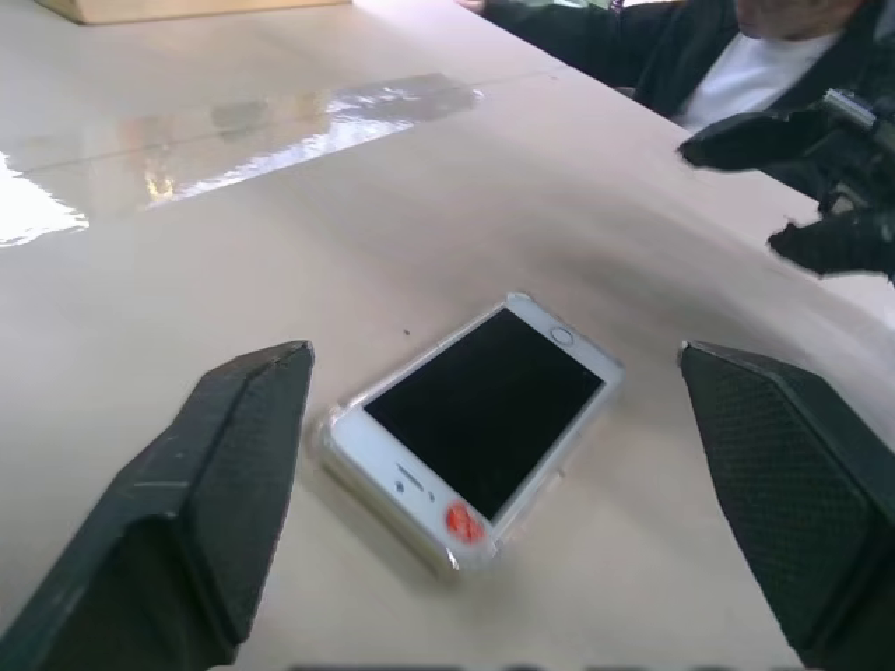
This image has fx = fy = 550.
Across, is the white smartphone @ (455, 441) bigger than 30 mm? Return a boolean.

True

At what distance from the camera does the white smartphone @ (455, 441) appear? Report lengths in millimetres.

161

